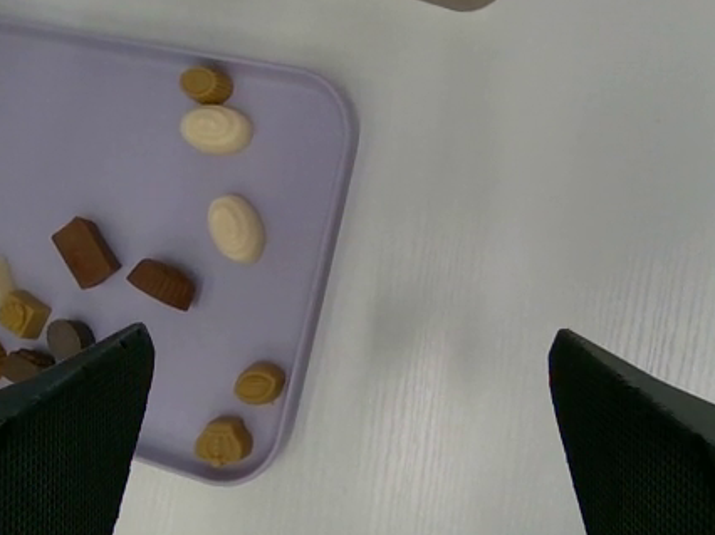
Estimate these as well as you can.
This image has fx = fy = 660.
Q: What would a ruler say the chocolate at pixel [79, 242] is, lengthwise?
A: Approximately 38 millimeters.
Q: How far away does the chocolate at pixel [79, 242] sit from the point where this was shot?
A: Approximately 355 millimeters.
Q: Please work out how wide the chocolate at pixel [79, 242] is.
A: Approximately 24 millimeters.
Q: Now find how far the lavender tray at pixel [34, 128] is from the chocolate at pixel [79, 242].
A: Approximately 82 millimeters.
